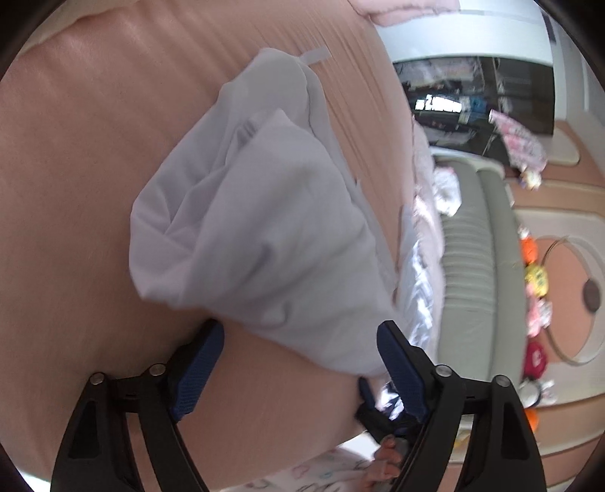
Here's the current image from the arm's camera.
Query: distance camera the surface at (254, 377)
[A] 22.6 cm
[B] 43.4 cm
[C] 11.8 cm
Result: [C]
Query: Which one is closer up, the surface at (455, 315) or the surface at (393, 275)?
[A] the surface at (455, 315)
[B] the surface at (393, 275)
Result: [B]
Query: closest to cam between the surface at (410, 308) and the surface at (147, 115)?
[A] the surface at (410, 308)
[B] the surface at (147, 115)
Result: [B]
